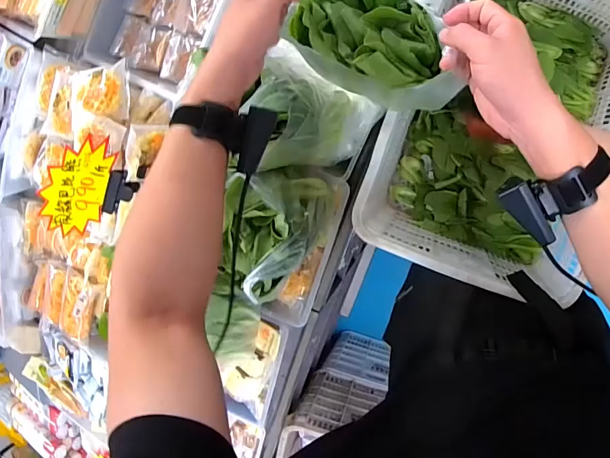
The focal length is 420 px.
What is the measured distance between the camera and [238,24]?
1.248 feet

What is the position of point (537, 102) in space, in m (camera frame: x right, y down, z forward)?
(0.189, -0.104, 0.292)

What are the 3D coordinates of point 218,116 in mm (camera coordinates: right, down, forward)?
(-88, -105, 391)

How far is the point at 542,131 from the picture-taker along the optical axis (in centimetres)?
29.7

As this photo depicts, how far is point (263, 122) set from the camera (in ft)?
1.39

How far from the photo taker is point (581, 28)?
26.91 inches

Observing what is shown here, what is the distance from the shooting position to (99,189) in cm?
51.3

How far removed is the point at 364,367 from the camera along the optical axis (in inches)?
58.68

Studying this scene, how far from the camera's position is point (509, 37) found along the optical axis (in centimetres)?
29.5

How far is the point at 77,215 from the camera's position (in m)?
0.51

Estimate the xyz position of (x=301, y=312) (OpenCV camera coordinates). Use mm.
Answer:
(-10, 162, 807)

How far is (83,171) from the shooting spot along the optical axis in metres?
0.48
